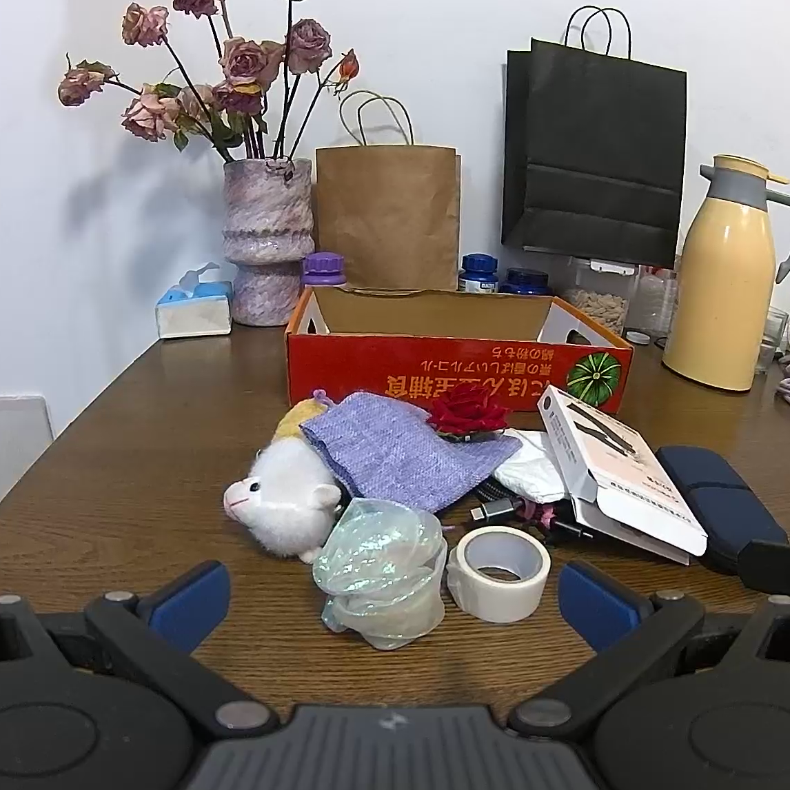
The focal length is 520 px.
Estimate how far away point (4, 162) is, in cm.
61.7
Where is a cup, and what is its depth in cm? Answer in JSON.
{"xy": [378, 575], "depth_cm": 21.1}
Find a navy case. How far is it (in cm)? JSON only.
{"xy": [720, 502], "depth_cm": 29.8}
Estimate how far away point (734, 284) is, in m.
0.52
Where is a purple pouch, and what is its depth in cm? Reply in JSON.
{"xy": [399, 447], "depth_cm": 30.4}
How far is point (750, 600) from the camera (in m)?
0.25
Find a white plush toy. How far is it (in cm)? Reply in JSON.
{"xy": [285, 499], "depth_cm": 26.3}
